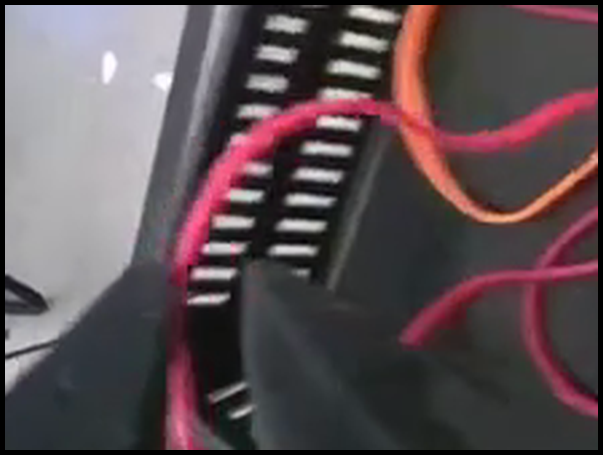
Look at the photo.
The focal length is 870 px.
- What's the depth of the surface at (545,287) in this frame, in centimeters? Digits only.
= 20.6
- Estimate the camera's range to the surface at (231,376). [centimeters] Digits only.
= 21.4
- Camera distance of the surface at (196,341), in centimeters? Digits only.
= 21.2
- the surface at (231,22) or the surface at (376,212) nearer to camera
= surface at (231,22)
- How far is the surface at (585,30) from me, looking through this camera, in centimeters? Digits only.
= 19.9
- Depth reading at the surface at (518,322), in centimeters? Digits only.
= 20.9
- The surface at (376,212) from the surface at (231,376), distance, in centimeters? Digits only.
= 5.5
